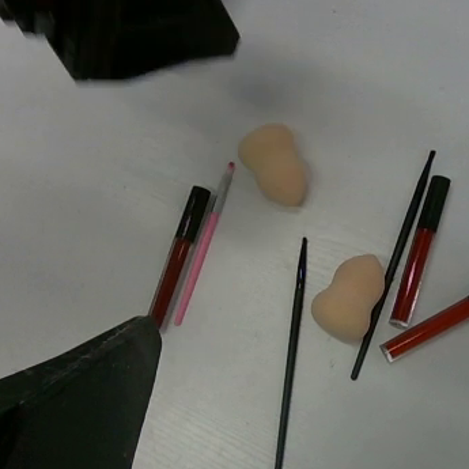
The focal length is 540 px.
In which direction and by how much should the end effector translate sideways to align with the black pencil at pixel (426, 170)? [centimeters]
Right 7.4 cm
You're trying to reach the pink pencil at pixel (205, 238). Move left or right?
Left
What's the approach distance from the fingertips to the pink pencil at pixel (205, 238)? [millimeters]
165 mm
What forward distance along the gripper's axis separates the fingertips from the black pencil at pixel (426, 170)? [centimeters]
19.8 cm
